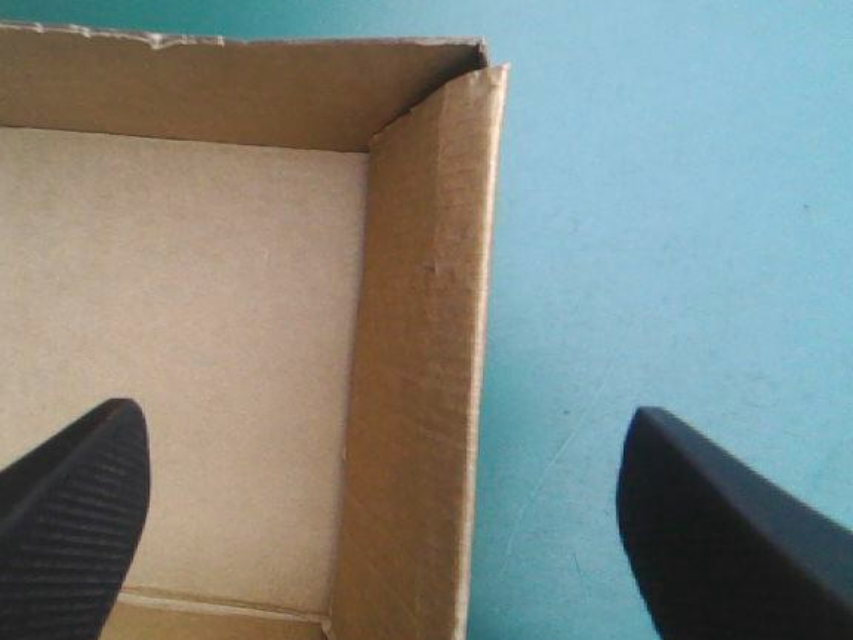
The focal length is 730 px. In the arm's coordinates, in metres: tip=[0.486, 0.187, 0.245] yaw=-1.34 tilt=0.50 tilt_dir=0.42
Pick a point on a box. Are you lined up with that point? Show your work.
Box: pixel (225, 233)
Going straight down, the gripper lands at: (408, 415)
Error right in the picture ≈ -0.076 m
Error up in the picture ≈ 0.062 m
Picture right, in the arm's axes = (cos(yaw), sin(yaw)) = (cos(-1.34), sin(-1.34)) = (0.229, -0.973)
Picture up, in the arm's axes = (-sin(yaw), cos(yaw)) = (0.973, 0.229)
Move = error right * picture right + error up * picture up = -0.076 * (0.229, -0.973) + 0.062 * (0.973, 0.229) = (0.043, 0.088) m
Target = tip + move = (0.486, 0.187) + (0.043, 0.088) = (0.529, 0.275) m
Distance to move = sqrt(0.043^2 + 0.088^2) = 0.098 m
Lined up (within 0.02 m)? 0.098 >= 0.02, so no
